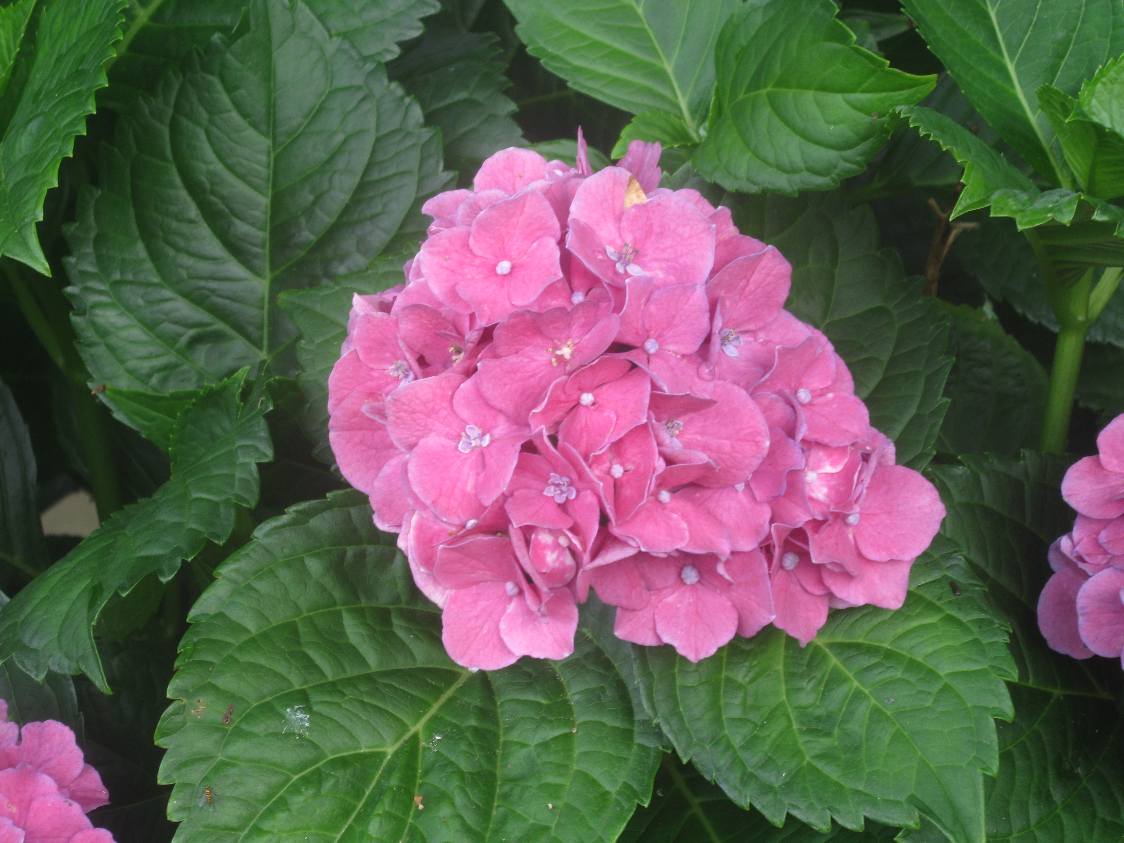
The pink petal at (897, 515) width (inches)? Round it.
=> Close to 1 in.
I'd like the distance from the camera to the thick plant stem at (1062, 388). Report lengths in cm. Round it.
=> I'd say 39 cm.
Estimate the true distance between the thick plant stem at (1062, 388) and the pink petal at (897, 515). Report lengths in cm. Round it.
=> Looks like 11 cm.
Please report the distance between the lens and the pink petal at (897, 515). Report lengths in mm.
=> 313 mm or so.
